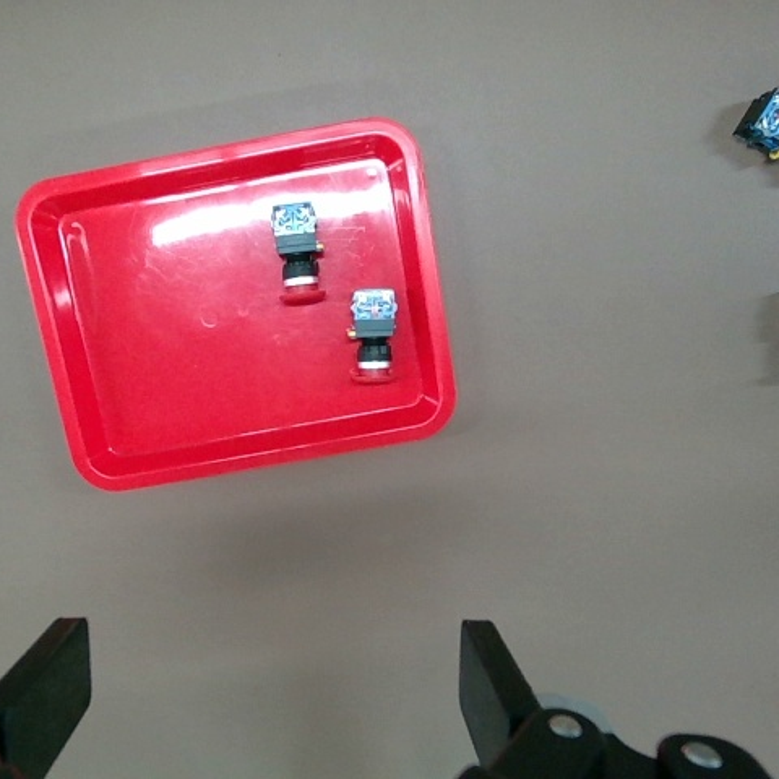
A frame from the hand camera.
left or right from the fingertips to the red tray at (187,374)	left
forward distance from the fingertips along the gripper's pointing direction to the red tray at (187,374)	395 mm
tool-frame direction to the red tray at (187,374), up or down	up
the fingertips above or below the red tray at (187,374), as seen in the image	below
